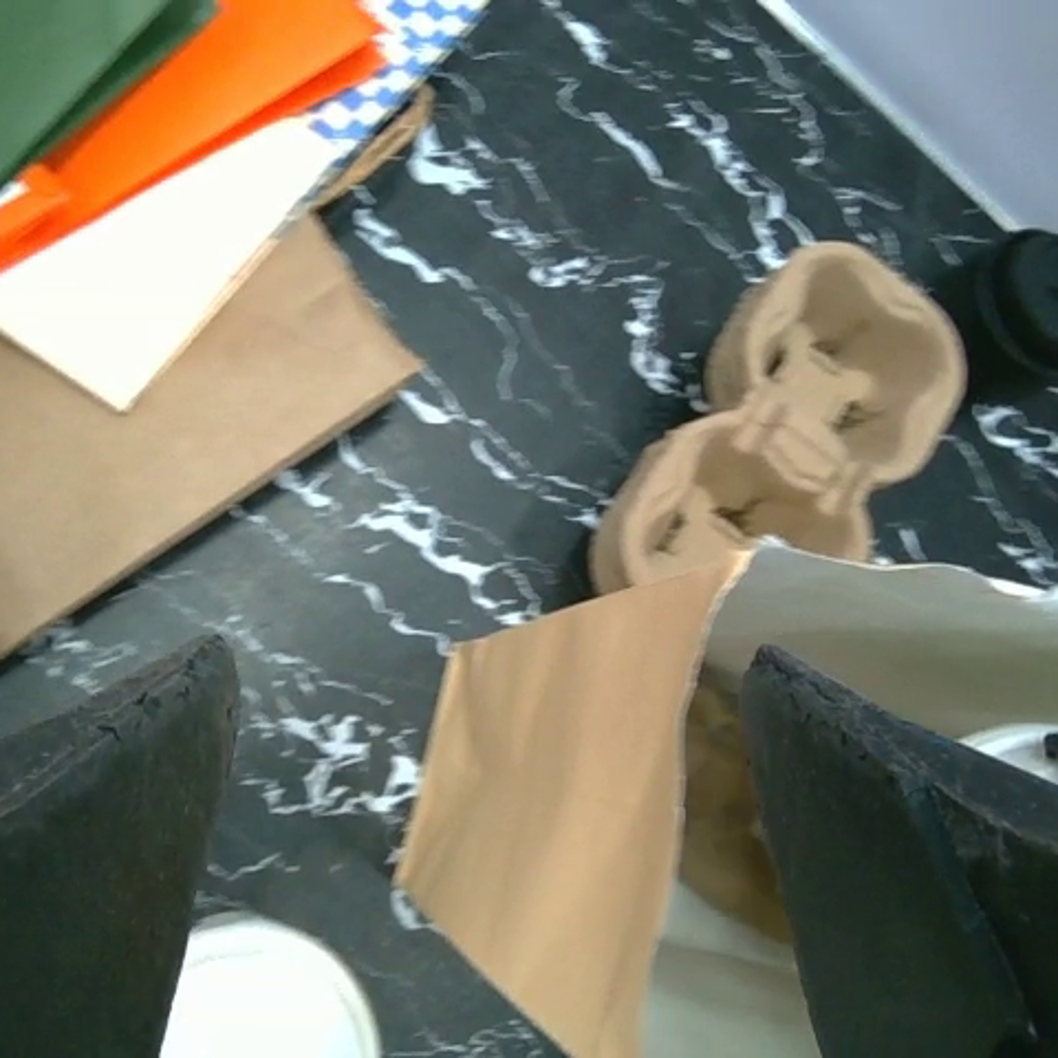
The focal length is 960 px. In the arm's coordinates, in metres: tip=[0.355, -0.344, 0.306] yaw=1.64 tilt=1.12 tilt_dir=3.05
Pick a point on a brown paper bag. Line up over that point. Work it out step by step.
Brown paper bag: at (60, 490)
Where the gripper would land: (290, 714)
Gap right in the picture ≈ -0.096 m
Gap up in the picture ≈ 0.084 m
Picture right, in the arm's axes = (cos(yaw), sin(yaw)) = (cos(1.64), sin(1.64)) = (-0.069, 0.998)
Picture up, in the arm's axes = (-sin(yaw), cos(yaw)) = (-0.998, -0.069)
Move = gap right × picture right + gap up × picture up = -0.096 × (-0.069, 0.998) + 0.084 × (-0.998, -0.069) = (-0.077, -0.102) m
Goal = tip + move = (0.355, -0.344) + (-0.077, -0.102) = (0.278, -0.446) m
Length of the move = √((-0.077)² + (-0.102)²) = 0.128 m
Lined up already (within 0.02 m)? 0.128 ≥ 0.02, so no
